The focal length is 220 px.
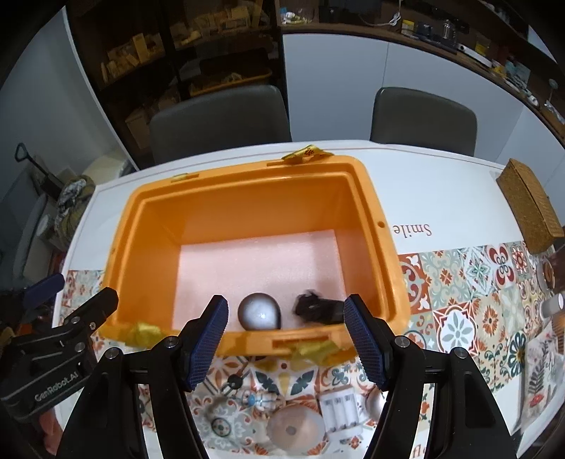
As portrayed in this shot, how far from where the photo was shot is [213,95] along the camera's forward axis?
44.1 cm

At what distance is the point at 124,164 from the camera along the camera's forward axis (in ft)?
3.188

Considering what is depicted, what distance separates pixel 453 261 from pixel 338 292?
0.233 metres

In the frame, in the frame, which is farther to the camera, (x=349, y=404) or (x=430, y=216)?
(x=430, y=216)

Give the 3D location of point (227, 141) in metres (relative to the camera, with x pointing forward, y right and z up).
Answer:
(0.511, -0.153, 0.266)

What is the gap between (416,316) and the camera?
273mm

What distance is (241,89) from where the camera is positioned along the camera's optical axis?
0.438m

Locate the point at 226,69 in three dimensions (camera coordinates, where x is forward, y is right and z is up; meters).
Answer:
(0.837, -0.312, 0.911)

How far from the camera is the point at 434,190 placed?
0.386 m

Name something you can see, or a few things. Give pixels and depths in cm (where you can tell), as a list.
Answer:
- desk cloth (411,230): 34.4 cm
- white ribbed block (341,410): 21.6 cm
- pinkish disc (295,427): 19.0 cm
- silver dome (260,311): 25.9 cm
- little ring (221,427)

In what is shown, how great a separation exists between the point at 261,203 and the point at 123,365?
0.238 meters

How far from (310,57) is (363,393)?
3.001 feet

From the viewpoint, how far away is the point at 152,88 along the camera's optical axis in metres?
0.839

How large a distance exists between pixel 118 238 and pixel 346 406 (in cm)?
35.4

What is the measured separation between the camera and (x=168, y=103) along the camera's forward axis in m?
0.787

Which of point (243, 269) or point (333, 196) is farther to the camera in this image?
point (243, 269)

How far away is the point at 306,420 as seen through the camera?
0.196 m

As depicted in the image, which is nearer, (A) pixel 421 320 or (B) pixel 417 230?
(A) pixel 421 320
